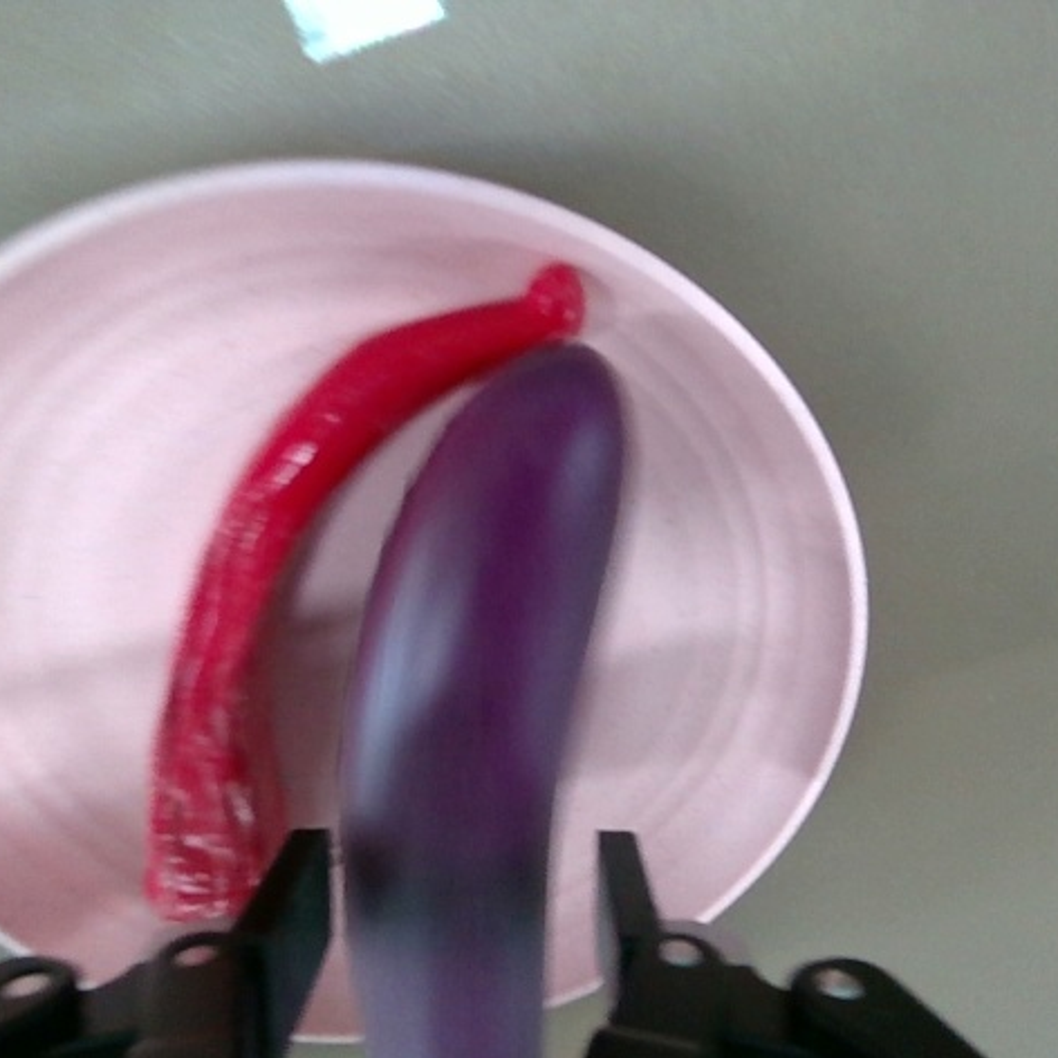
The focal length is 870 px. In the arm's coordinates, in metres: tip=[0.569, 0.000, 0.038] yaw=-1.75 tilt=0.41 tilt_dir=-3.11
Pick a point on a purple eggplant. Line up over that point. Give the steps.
Purple eggplant: at (487, 588)
Where the gripper would land: (461, 876)
Error right in the image: about 0.007 m
Error up in the image: about 0.060 m
Image right, in the arm's axes = (cos(yaw), sin(yaw)) = (cos(-1.75), sin(-1.75)) = (-0.178, -0.984)
Image up, in the arm's axes = (-sin(yaw), cos(yaw)) = (0.984, -0.178)
Move = error right * image right + error up * image up = 0.007 * (-0.178, -0.984) + 0.060 * (0.984, -0.178) = (0.058, -0.018) m
Goal = tip + move = (0.569, 0.000) + (0.058, -0.018) = (0.627, -0.018) m
Length of the move = sqrt(0.058^2 + (-0.018)^2) = 0.061 m
Lined up before the move (within 0.02 m)? 0.061 >= 0.02, so no
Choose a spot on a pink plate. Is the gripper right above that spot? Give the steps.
Pink plate: at (23, 471)
Where the gripper would land: (461, 876)
Error right in the image: about -0.077 m
Error up in the image: about 0.070 m
Image right, in the arm's axes = (cos(yaw), sin(yaw)) = (cos(-1.75), sin(-1.75)) = (-0.178, -0.984)
Image up, in the arm's axes = (-sin(yaw), cos(yaw)) = (0.984, -0.178)
Move = error right * image right + error up * image up = -0.077 * (-0.178, -0.984) + 0.070 * (0.984, -0.178) = (0.083, 0.063) m
Goal = tip + move = (0.569, 0.000) + (0.083, 0.063) = (0.652, 0.063) m
Length of the move = sqrt(0.083^2 + 0.063^2) = 0.104 m
Lined up (within 0.02 m)? 0.104 >= 0.02, so no
